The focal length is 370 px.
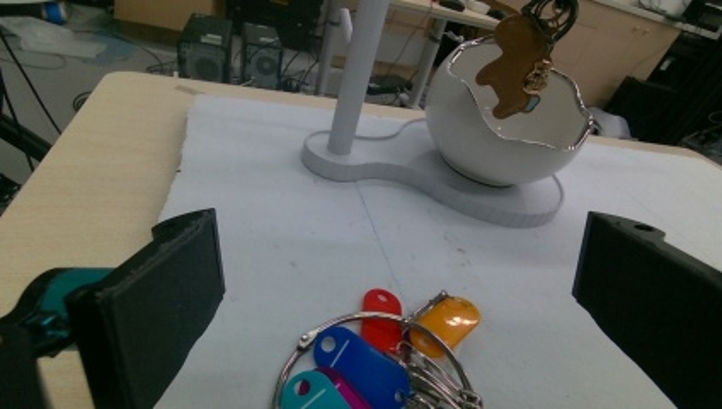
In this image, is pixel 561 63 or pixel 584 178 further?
pixel 561 63

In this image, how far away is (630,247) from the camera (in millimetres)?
77

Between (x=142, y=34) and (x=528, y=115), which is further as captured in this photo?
(x=142, y=34)

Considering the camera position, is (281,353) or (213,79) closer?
(281,353)

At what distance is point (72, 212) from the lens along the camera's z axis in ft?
0.763

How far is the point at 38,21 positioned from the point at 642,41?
389.3 cm

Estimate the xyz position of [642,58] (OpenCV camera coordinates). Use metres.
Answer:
(2.200, -1.139, 2.865)

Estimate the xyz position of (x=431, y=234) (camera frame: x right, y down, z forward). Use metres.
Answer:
(0.052, 0.022, 0.274)

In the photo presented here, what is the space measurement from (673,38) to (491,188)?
11.798 feet

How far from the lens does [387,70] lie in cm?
251.8

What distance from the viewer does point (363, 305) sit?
0.203m

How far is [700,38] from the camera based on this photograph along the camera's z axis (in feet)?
9.025

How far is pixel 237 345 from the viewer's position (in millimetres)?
172

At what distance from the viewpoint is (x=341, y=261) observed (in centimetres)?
23.0

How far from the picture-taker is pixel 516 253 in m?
0.282

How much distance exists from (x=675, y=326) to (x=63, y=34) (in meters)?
2.526

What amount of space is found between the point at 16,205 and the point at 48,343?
233 millimetres
